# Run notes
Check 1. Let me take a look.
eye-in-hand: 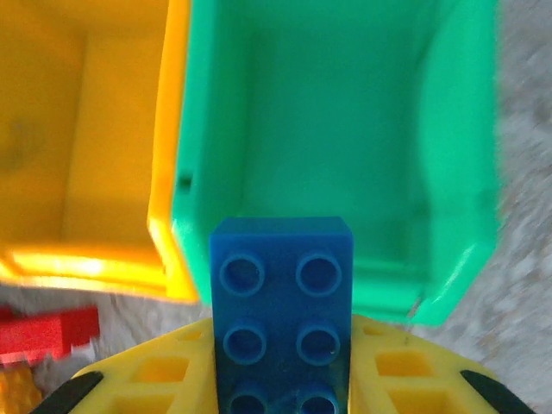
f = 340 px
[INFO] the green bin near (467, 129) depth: 13 cm.
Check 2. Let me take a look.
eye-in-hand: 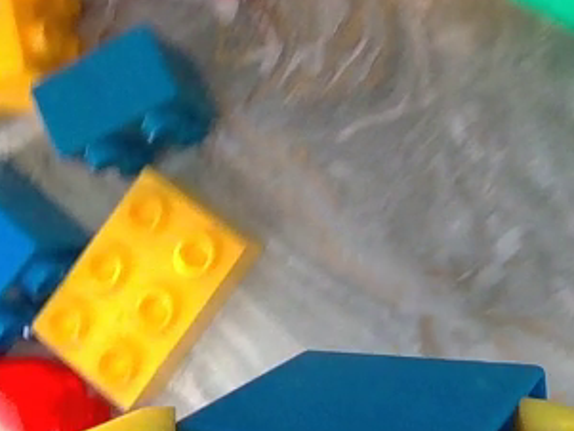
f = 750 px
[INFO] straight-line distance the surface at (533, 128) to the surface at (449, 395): 11 cm.
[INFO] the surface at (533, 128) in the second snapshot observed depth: 18 cm.
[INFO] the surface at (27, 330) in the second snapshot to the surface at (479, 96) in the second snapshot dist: 13 cm.
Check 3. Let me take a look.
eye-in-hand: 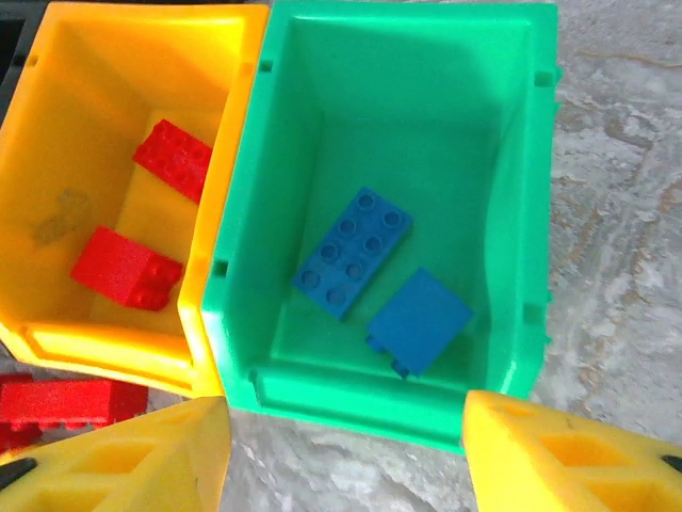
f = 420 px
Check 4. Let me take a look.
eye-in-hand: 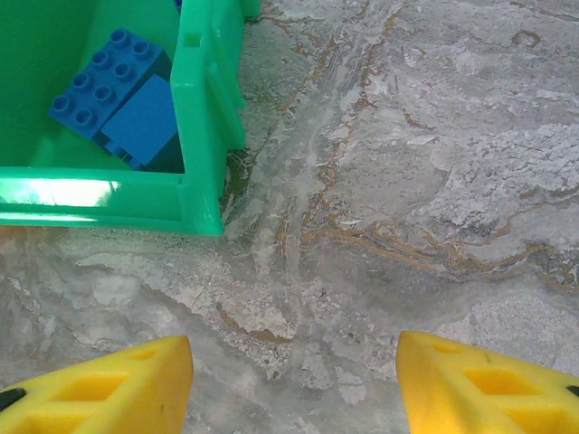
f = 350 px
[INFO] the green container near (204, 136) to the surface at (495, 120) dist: 15 cm.
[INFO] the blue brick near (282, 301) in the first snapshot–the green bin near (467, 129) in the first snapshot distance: 11 cm.
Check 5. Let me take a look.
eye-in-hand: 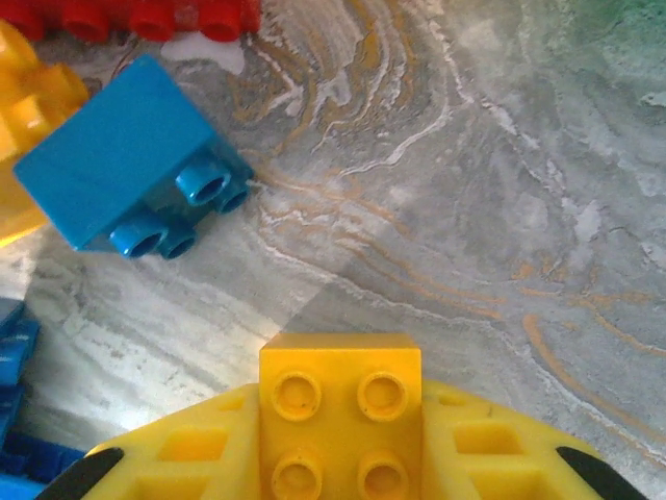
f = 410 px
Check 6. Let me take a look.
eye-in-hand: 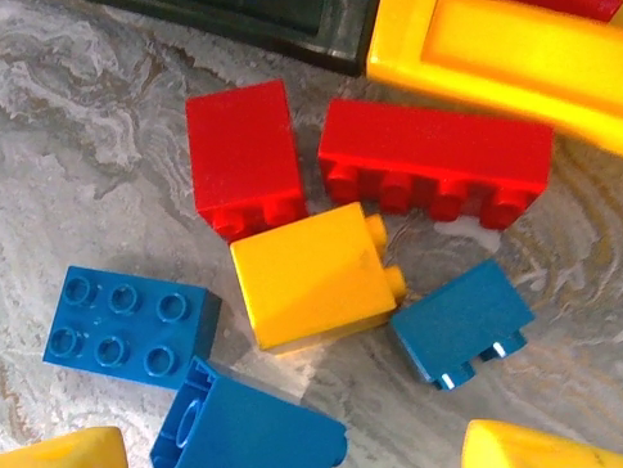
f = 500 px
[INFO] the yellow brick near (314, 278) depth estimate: 14 cm.
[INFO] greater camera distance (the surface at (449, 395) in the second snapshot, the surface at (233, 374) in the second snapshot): The surface at (233, 374) in the second snapshot.
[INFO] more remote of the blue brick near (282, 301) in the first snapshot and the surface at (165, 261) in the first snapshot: The surface at (165, 261) in the first snapshot.
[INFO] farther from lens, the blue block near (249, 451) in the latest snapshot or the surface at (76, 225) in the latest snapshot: The surface at (76, 225) in the latest snapshot.
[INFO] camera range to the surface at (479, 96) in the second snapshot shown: 18 cm.
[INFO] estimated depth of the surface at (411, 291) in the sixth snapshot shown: 16 cm.
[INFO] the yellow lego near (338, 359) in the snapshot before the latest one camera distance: 7 cm.
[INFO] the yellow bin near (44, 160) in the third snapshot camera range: 21 cm.
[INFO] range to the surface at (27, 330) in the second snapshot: 19 cm.
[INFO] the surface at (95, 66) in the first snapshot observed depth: 22 cm.
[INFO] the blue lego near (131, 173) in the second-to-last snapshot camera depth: 7 cm.
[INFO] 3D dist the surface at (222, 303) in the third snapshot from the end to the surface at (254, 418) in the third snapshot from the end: 5 cm.
